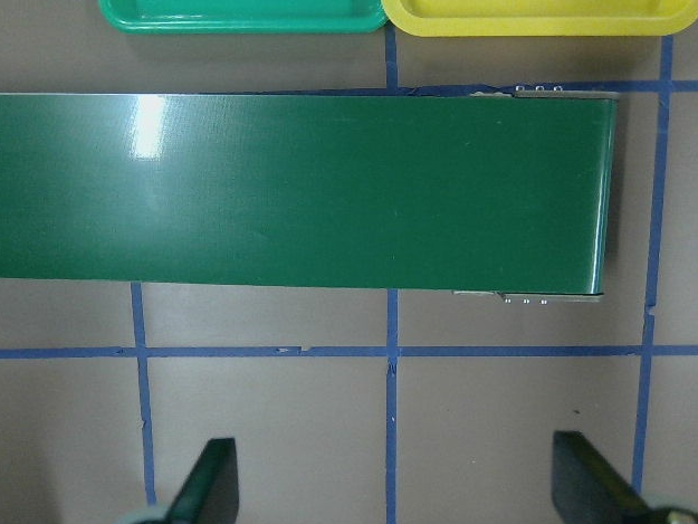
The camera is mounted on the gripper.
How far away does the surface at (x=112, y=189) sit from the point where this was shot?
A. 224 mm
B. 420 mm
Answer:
B
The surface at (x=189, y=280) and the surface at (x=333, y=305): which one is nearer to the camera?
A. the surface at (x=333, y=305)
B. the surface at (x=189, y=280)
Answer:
B
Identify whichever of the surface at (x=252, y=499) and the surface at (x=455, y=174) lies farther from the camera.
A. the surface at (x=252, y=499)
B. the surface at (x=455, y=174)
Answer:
A
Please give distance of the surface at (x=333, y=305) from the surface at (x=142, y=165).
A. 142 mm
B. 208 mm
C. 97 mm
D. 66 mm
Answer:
B
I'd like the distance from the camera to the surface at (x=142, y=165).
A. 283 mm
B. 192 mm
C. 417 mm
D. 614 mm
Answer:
C
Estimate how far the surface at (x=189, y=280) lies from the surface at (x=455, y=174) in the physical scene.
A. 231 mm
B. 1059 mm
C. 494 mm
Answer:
A
